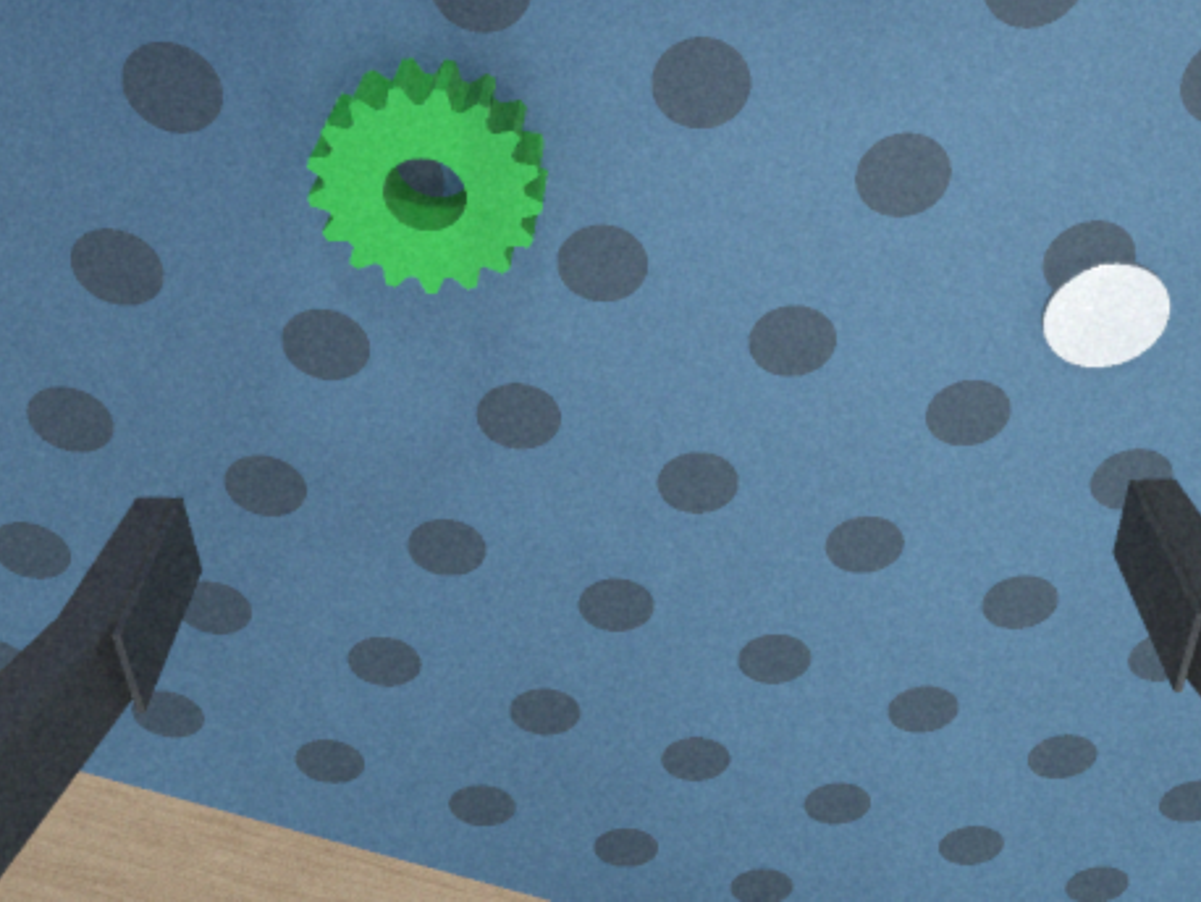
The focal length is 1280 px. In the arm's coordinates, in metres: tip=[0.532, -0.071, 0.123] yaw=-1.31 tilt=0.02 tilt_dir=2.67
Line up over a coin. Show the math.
Coin: at (1105, 313)
Spot straight below the gripper: (659, 131)
Error right in the image ≈ 0.083 m
Error up in the image ≈ -0.038 m
Image right, in the arm's axes = (cos(yaw), sin(yaw)) = (cos(-1.31), sin(-1.31)) = (0.258, -0.966)
Image up, in the arm's axes = (-sin(yaw), cos(yaw)) = (0.966, 0.258)
Move = error right × image right + error up × image up = 0.083 × (0.258, -0.966) + (-0.038) × (0.966, 0.258) = (-0.015, -0.090) m
Target = tip + move = (0.532, -0.071) + (-0.015, -0.090) = (0.517, -0.161) m
Distance to move = √((-0.015)² + (-0.090)²) = 0.091 m
Lined up before the move (within 0.02 m)? 0.091 ≥ 0.02, so no
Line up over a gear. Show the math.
Gear: at (407, 213)
Spot straight below the gripper: (659, 131)
Error right in the image ≈ -0.043 m
Error up in the image ≈ -0.011 m
Image right, in the arm's axes = (cos(yaw), sin(yaw)) = (cos(-1.31), sin(-1.31)) = (0.258, -0.966)
Image up, in the arm's axes = (-sin(yaw), cos(yaw)) = (0.966, 0.258)
Move = error right × image right + error up × image up = -0.043 × (0.258, -0.966) + (-0.011) × (0.966, 0.258) = (-0.022, 0.039) m
Target = tip + move = (0.532, -0.071) + (-0.022, 0.039) = (0.510, -0.032) m
Distance to move = √((-0.022)² + 0.039²) = 0.045 m
Lined up before the move (within 0.02 m)? 0.045 ≥ 0.02, so no
